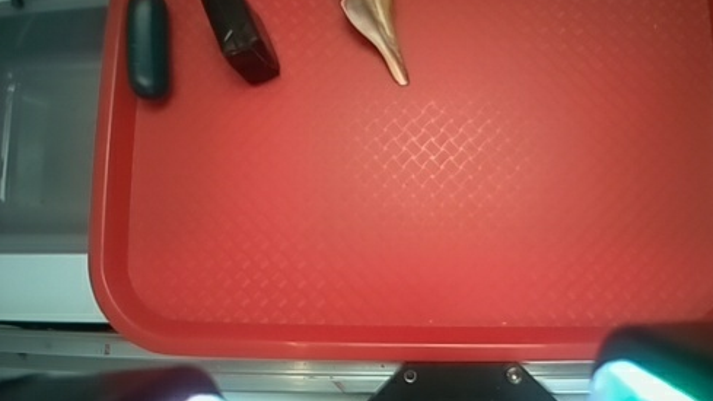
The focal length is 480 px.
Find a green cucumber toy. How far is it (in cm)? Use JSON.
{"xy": [149, 43], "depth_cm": 27.8}
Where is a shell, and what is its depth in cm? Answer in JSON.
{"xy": [375, 15], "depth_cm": 28.3}
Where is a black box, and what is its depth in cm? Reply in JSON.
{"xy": [238, 29], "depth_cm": 25.8}
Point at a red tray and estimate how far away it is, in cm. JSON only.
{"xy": [427, 251], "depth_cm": 29.1}
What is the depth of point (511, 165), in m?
0.30
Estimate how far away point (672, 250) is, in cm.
29.2
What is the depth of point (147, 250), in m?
0.29
